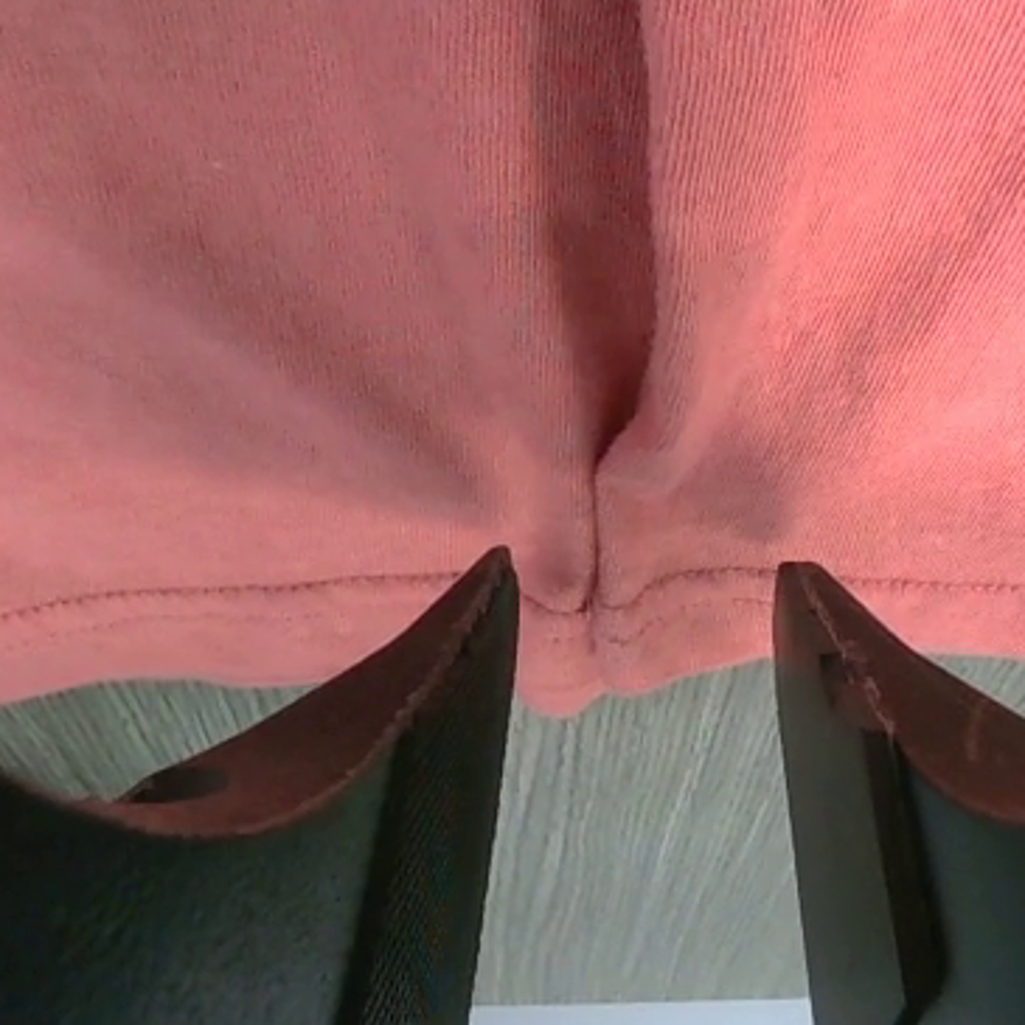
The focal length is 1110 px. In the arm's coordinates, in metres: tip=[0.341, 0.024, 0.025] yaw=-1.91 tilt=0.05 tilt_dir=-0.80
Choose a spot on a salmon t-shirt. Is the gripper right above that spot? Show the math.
Salmon t-shirt: pixel (998, 189)
Spot straight below the gripper: (654, 527)
Error right in the image: about 0.035 m
Error up in the image: about 0.057 m
Image right, in the arm's axes = (cos(yaw), sin(yaw)) = (cos(-1.91), sin(-1.91)) = (-0.333, -0.943)
Image up, in the arm's axes = (-sin(yaw), cos(yaw)) = (0.943, -0.333)
Move = error right * image right + error up * image up = 0.035 * (-0.333, -0.943) + 0.057 * (0.943, -0.333) = (0.042, -0.052) m
Target = tip + move = (0.341, 0.024) + (0.042, -0.052) = (0.383, -0.028) m
Length of the move = sqrt(0.042^2 + (-0.052)^2) = 0.067 m
Lined up (within 0.02 m)? 0.067 >= 0.02, so no
